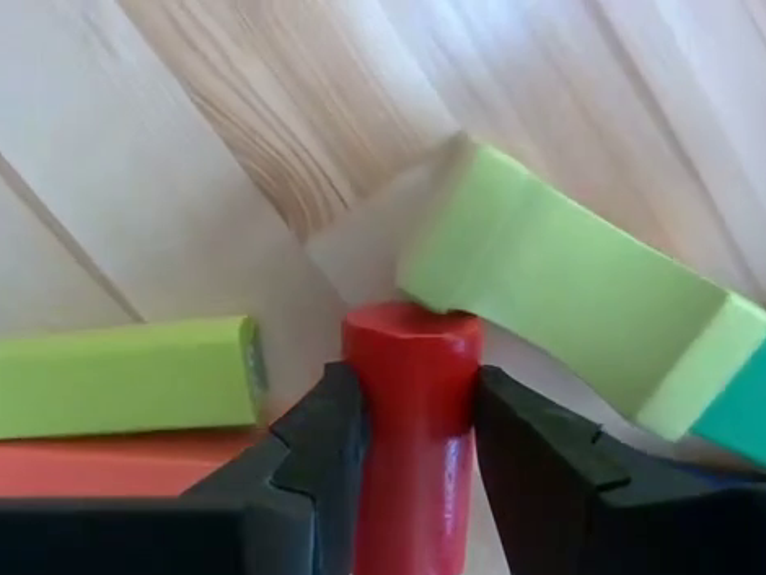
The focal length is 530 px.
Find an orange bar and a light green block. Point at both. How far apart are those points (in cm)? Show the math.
Orange bar: pixel (137, 465), depth ≈ 11.3 cm
Light green block: pixel (144, 377), depth ≈ 11.0 cm
Offset across the image ≈ 2.0 cm
Depth offset = 11.3 − 11.0 = 0.3 cm
Total distance = √(offset across the image² + depth offset²) = √(2.0² + 0.3²) = 2.0 cm
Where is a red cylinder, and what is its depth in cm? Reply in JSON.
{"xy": [409, 347], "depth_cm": 9.1}
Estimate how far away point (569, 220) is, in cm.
8.6
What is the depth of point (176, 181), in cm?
11.0
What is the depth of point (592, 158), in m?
0.10
